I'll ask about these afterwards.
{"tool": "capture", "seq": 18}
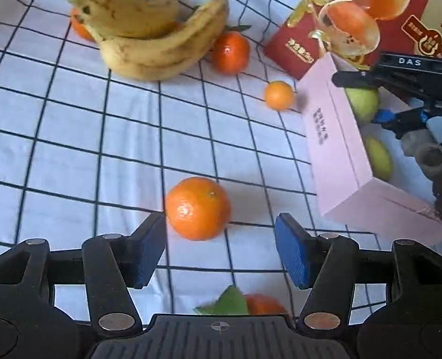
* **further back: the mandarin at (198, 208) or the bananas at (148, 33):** the bananas
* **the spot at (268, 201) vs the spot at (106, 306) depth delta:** 227 millimeters
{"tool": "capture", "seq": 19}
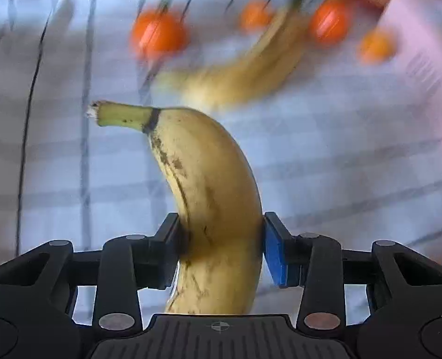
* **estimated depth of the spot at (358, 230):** 230 millimeters
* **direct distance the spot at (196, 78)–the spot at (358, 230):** 163 millimeters
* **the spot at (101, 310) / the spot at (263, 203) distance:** 173 millimeters
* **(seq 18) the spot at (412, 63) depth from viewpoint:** 274 millimeters
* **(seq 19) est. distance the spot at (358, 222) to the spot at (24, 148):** 245 millimeters
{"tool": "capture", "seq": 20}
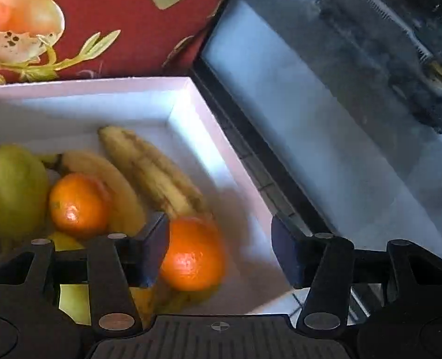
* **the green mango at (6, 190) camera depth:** 178 millimeters
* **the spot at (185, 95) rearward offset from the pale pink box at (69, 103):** 57 millimeters
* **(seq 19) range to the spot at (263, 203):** 232 millimeters
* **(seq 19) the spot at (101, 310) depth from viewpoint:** 67 millimeters
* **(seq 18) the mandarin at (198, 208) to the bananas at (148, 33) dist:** 162 millimeters
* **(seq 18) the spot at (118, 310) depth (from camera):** 67 millimeters
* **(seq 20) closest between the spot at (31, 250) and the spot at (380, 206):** the spot at (31, 250)
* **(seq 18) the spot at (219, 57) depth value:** 346 millimeters
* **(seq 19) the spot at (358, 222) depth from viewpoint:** 234 millimeters
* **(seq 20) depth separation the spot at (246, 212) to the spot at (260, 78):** 56 millimeters
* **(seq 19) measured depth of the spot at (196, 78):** 255 millimeters
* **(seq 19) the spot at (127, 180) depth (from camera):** 226 millimeters
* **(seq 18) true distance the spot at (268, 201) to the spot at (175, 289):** 121 millimeters
